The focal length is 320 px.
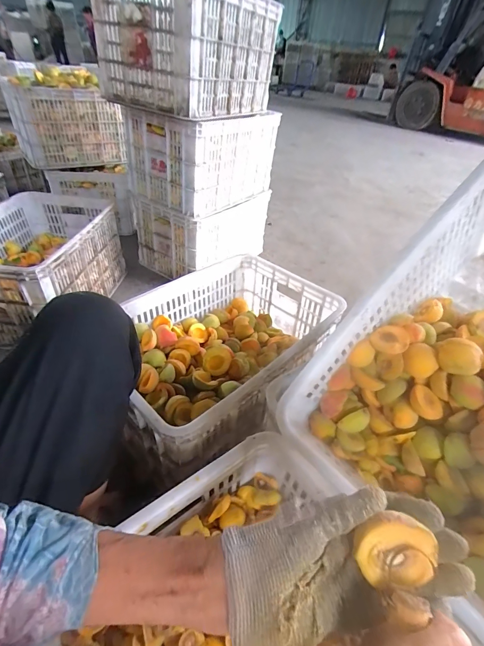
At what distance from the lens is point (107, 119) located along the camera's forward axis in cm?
132.9

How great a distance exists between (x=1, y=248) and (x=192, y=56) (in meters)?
0.805

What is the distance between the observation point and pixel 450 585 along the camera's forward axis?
0.224 m

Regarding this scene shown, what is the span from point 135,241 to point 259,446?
1026 millimetres

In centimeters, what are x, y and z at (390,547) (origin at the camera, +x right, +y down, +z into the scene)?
(10.2, 15.4, 22.2)

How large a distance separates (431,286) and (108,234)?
0.973 m

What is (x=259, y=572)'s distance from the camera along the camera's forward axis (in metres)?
0.213

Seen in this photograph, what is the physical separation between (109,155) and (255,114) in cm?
67.7

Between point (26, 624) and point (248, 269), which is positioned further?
point (248, 269)

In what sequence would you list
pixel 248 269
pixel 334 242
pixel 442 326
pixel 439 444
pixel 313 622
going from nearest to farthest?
pixel 313 622 < pixel 439 444 < pixel 442 326 < pixel 248 269 < pixel 334 242

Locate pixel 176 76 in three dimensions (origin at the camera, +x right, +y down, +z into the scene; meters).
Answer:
(-0.167, -0.624, 0.818)

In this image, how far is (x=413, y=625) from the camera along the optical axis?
7.91 inches

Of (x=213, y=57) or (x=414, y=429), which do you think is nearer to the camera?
(x=414, y=429)

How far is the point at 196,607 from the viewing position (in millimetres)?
219

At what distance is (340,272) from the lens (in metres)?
1.543

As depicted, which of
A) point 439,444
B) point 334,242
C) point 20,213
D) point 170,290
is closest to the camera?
point 439,444

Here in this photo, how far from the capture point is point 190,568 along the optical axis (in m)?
0.228

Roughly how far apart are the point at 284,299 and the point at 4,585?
739 millimetres

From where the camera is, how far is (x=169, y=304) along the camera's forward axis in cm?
77.5

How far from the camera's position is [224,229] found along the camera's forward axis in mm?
1190

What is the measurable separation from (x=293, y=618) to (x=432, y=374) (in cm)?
38.6

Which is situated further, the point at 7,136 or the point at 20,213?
the point at 7,136

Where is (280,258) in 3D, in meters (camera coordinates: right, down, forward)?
(0.184, -0.308, 1.539)
